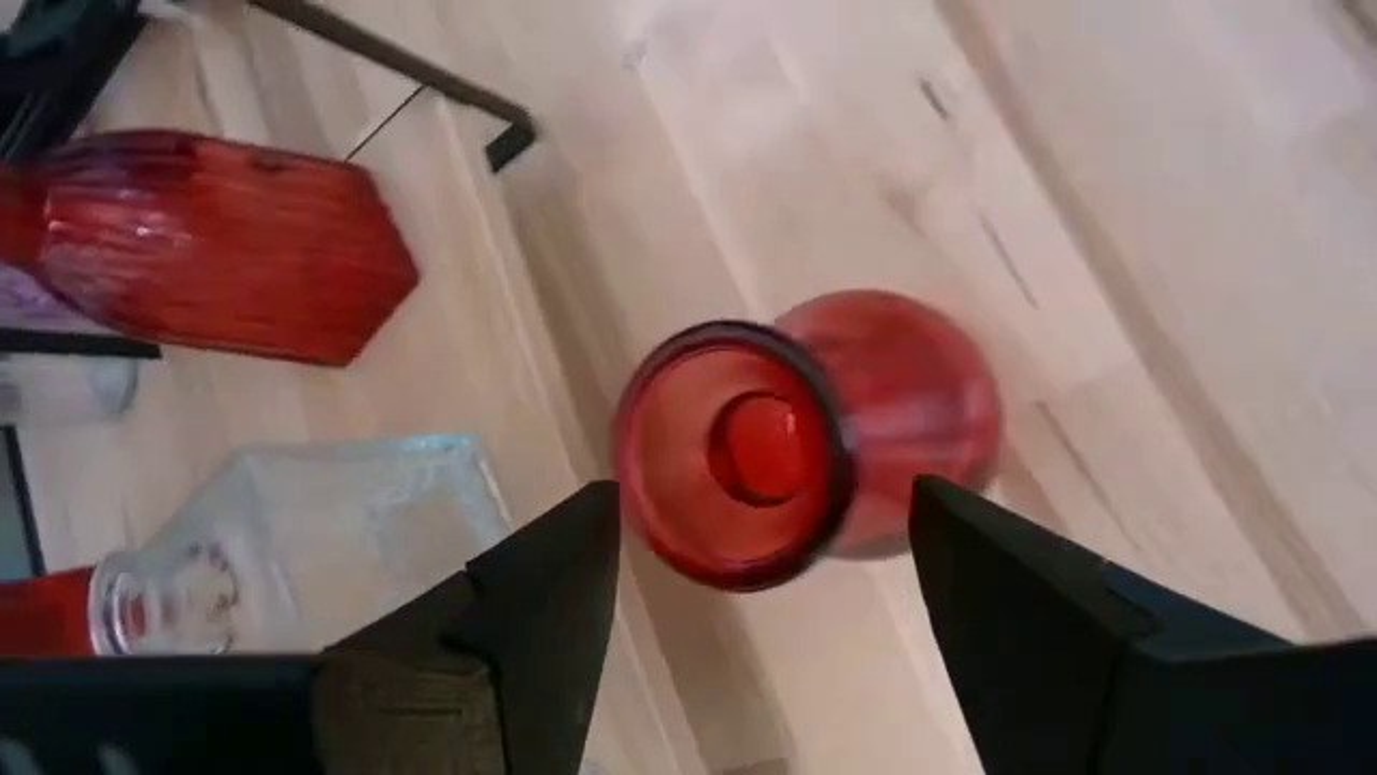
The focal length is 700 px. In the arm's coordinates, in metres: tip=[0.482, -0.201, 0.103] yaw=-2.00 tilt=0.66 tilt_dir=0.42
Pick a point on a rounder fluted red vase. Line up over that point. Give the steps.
Rounder fluted red vase: pixel (786, 418)
Where the gripper would land: (774, 504)
Error right in the picture ≈ 0.000 m
Error up in the picture ≈ 0.013 m
Picture right, in the arm's axes = (cos(yaw), sin(yaw)) = (cos(-2.00), sin(-2.00)) = (-0.416, -0.909)
Picture up, in the arm's axes = (-sin(yaw), cos(yaw)) = (0.909, -0.416)
Move = error right · picture right + error up · picture up = 0.000 · (-0.416, -0.909) + 0.013 · (0.909, -0.416) = (0.012, -0.005) m
Goal = tip + move = (0.482, -0.201) + (0.012, -0.005) = (0.494, -0.206) m
Length of the move = √(0.012² + (-0.005)²) = 0.013 m
Already lined up (within 0.02 m)? 0.013 < 0.02, so yes
